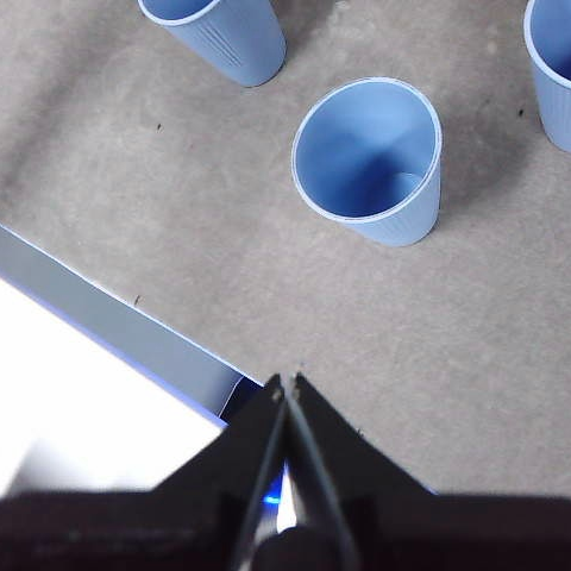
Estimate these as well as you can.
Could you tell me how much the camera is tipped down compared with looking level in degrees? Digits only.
65
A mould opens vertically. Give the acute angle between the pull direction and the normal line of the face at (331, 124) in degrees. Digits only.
88
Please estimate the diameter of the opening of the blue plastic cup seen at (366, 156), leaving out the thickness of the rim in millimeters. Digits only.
68
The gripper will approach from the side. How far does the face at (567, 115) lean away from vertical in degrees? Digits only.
8
